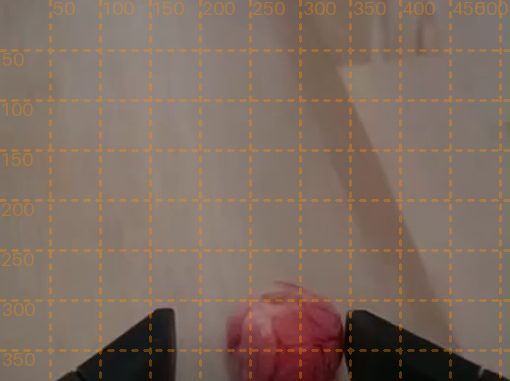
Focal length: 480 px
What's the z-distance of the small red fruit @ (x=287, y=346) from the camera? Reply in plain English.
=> Relative to the camera, the small red fruit @ (x=287, y=346) sits at a depth of 101 millimeters.
